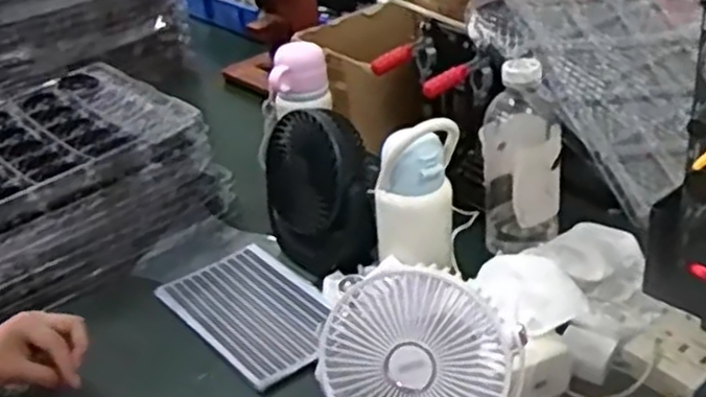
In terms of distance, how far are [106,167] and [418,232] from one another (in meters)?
0.389

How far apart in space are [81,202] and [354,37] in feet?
1.684

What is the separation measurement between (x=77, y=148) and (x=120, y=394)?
0.346 metres

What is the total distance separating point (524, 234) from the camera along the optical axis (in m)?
0.891

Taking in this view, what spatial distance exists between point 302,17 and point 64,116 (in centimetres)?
53.6

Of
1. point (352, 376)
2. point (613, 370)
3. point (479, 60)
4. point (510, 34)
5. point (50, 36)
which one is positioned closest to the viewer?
point (352, 376)

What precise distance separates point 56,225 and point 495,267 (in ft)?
1.677

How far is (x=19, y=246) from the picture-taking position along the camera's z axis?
895 mm

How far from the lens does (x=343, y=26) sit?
125.0cm

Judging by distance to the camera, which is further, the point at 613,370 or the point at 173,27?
the point at 173,27

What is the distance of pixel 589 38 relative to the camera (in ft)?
2.762

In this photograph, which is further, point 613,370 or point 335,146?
point 335,146

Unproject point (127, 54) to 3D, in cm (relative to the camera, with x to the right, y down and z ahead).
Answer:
(-41.3, -26.3, 145.8)

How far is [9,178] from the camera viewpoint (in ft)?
3.074

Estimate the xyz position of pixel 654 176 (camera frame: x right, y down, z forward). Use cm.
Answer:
(28.1, -2.1, 72.3)

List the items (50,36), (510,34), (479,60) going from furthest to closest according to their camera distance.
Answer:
(50,36), (479,60), (510,34)

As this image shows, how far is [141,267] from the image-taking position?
0.966m

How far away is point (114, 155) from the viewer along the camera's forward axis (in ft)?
3.129

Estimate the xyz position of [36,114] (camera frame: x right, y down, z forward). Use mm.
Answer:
(-437, -115, 1092)

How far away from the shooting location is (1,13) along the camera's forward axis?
51.56 inches

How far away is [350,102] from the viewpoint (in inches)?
46.64

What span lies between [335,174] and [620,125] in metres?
0.303
